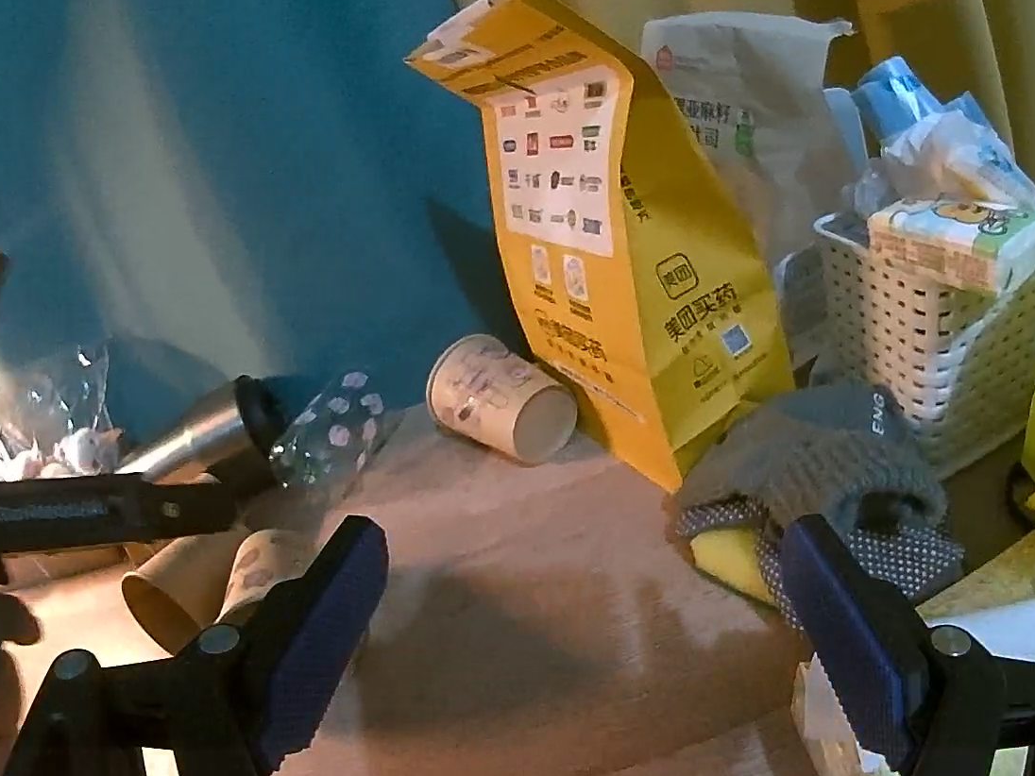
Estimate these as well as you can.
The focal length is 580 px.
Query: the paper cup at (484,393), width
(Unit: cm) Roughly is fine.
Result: 6 centimeters
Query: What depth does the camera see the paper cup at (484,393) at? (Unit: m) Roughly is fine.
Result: 0.36 meters
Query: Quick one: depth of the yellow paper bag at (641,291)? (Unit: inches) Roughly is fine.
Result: 10 inches
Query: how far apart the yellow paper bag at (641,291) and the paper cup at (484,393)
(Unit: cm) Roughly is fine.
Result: 15 centimeters
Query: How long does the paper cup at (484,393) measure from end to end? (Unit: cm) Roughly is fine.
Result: 10 centimeters
